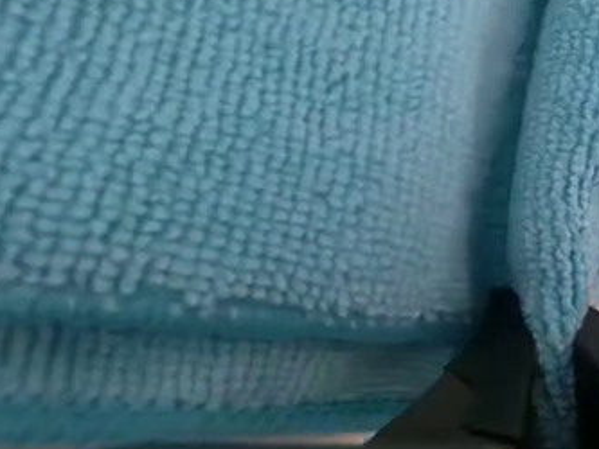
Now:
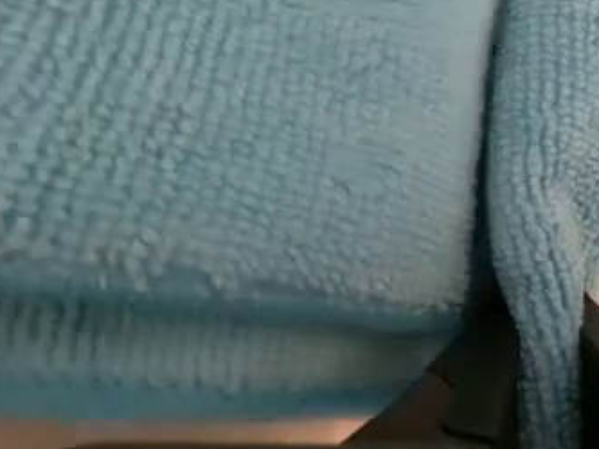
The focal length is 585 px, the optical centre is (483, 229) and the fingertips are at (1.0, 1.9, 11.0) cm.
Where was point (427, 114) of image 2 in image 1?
[409, 122]
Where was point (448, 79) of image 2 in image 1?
[430, 86]
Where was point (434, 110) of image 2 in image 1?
[417, 118]
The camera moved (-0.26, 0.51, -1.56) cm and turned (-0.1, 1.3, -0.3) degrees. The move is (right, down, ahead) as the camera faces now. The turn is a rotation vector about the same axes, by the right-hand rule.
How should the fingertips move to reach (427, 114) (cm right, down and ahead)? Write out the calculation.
Same point in image 1: (409, 122)
Lens distortion: small
With the camera's turn undone = (409, 122) rotated by (0.1, -1.3, 0.3) degrees = (396, 120)
Disparity in x = 396 - 427 = -31 px
Pixels from centre = 396 - 483 = -87 px
Depth = (focal length * move right - pixels from centre * move ahead) / disparity = (585 * (-0.26) - (-87) * (-1.56)) / (-31) = (-152.1 - 135.72) / (-31) = -287.82 / (-31) = 9.3 cm
Right of the camera = (x - centre x) * depth / focal length = (427 - 483) * 9.3 / 585 = -0.9 cm
Down from the camera = (y - centre y) * depth / focal length = (114 - 229) * 9.3 / 585 = -1.8 cm
From the fingertips = (right, down, depth) - fingertips = (-0.9, -1.8, 9.3) - (1.0, 1.9, 11.0) = (-1.9, -3.7, -1.7) cm
Between the fingers? no
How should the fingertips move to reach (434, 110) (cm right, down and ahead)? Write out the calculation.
Same point in image 1: (417, 118)
Lens distortion: small
With the camera's turn undone = (417, 118) rotated by (0.1, -1.3, 0.3) degrees = (404, 116)
Disparity in x = 404 - 434 = -30 px
Pixels from centre = 404 - 483 = -79 px
Depth = (focal length * move right - pixels from centre * move ahead) / disparity = (585 * (-0.26) - (-79) * (-1.56)) / (-30) = (-152.1 - 123.24) / (-30) = -275.34 / (-30) = 9.2 cm
Right of the camera = (x - centre x) * depth / focal length = (434 - 483) * 9.2 / 585 = -0.8 cm
Down from the camera = (y - centre y) * depth / focal length = (110 - 229) * 9.2 / 585 = -1.9 cm
From the fingertips = (right, down, depth) - fingertips = (-0.8, -1.9, 9.2) - (1.0, 1.9, 11.0) = (-1.8, -3.8, -1.8) cm
Between the fingers? no
